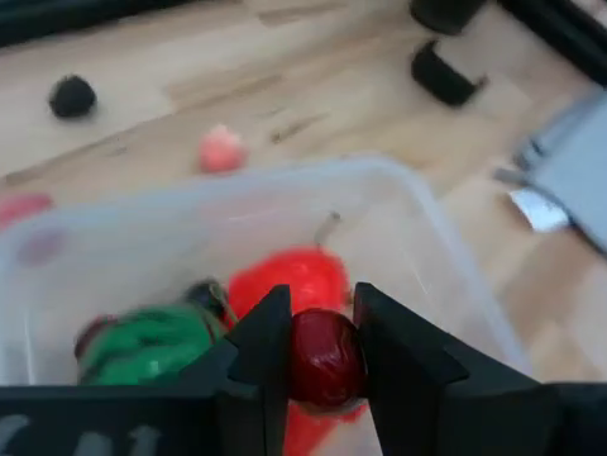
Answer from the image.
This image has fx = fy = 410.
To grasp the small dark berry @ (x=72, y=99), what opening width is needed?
27 mm
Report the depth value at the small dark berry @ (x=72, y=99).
243 mm
